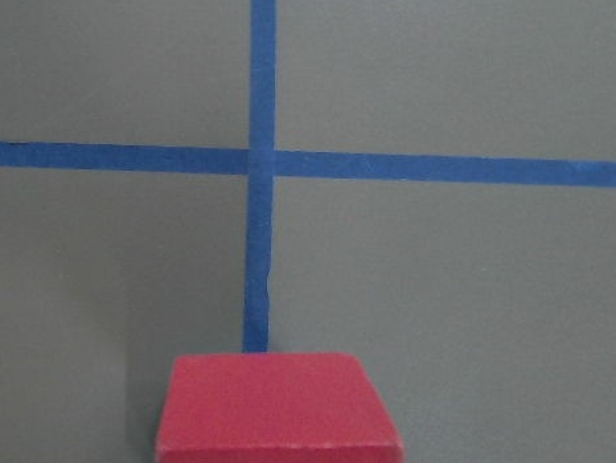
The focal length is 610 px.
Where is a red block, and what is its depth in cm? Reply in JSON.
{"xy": [253, 421], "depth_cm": 14.6}
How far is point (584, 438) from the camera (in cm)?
24.0
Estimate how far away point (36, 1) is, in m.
0.238
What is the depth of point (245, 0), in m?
0.239
